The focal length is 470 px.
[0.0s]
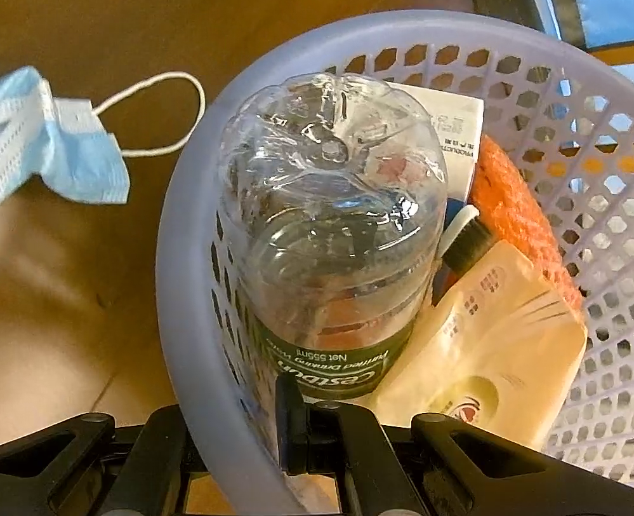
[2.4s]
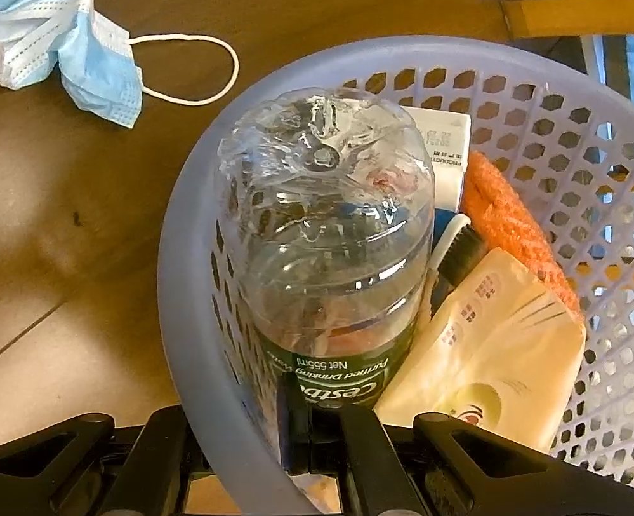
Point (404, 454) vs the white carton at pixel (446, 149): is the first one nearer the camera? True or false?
true

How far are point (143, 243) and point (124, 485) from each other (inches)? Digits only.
6.4

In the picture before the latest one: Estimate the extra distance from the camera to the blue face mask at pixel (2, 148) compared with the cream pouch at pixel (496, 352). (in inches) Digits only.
0.9

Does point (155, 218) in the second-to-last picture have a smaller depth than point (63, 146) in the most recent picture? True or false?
false

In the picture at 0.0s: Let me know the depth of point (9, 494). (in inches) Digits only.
1.9

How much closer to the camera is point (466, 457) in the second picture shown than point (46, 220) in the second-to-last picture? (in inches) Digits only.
4.1

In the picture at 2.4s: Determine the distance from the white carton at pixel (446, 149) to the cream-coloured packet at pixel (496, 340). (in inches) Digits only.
2.2

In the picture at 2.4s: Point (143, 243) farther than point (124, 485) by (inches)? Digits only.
5.8

